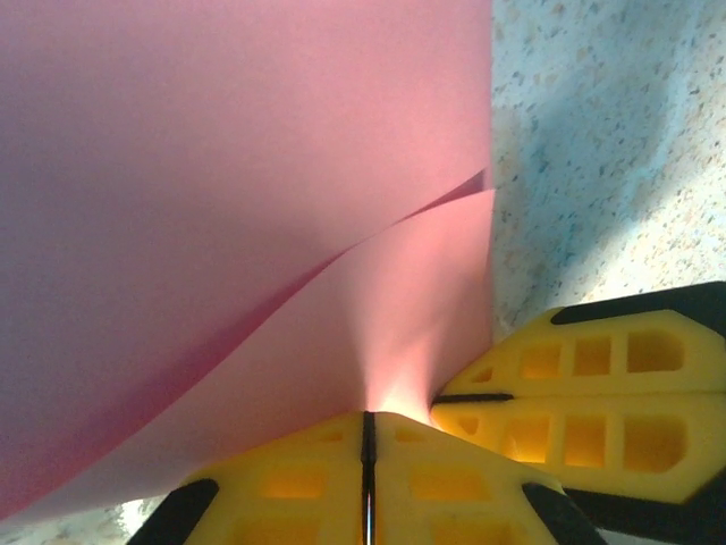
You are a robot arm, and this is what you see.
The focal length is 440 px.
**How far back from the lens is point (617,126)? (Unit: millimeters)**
Approximately 109 mm

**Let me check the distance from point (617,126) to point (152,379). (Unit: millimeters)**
Approximately 117 mm

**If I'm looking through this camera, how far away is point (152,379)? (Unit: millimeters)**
Approximately 65 mm

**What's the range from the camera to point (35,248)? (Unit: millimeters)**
Approximately 50 mm

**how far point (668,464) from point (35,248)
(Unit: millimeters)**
Approximately 103 mm

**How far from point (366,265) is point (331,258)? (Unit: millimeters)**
Approximately 8 mm

